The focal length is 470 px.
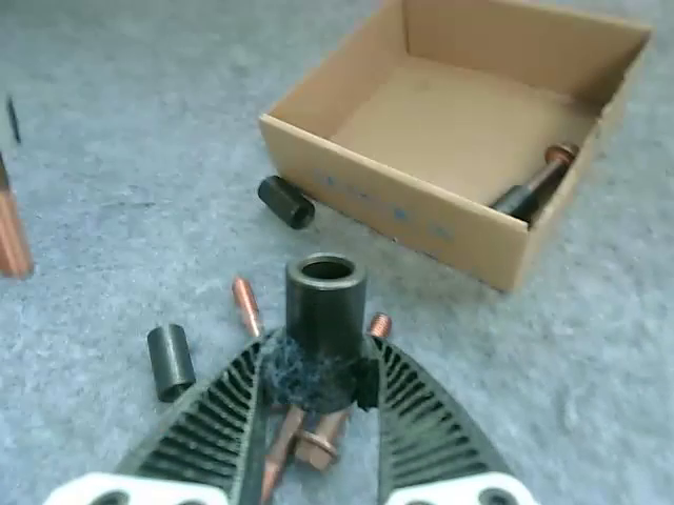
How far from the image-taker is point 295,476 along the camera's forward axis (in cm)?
19.6

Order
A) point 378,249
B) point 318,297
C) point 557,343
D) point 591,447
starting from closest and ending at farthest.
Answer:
1. point 318,297
2. point 591,447
3. point 557,343
4. point 378,249

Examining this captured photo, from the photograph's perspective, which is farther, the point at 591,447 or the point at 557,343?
the point at 557,343

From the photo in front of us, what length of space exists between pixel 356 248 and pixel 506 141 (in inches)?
4.45

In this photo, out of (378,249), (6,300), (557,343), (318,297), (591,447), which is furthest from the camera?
(6,300)

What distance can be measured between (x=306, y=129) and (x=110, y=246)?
0.140 meters

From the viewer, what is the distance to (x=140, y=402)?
0.227 meters

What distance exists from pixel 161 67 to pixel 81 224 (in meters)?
0.170

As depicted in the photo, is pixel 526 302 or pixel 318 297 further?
pixel 526 302

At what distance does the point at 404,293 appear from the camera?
0.779 feet

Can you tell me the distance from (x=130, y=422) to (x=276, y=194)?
0.138 meters

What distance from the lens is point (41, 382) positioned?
9.55 inches

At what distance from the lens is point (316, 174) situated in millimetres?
258

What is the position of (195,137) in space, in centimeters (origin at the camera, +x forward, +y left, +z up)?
(34.0, 11.0, 8.3)

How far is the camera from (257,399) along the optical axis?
9.7 cm

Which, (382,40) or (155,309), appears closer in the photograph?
(155,309)

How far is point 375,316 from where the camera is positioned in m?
0.226

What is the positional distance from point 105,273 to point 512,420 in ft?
0.763

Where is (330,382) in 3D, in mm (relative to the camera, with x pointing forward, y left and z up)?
(105, 4, -29)

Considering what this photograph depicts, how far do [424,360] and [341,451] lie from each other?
0.053 meters

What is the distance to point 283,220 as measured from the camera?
0.273 m

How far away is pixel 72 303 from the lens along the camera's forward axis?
270 mm

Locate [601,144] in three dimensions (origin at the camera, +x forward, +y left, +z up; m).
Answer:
(0.258, -0.137, 0.059)
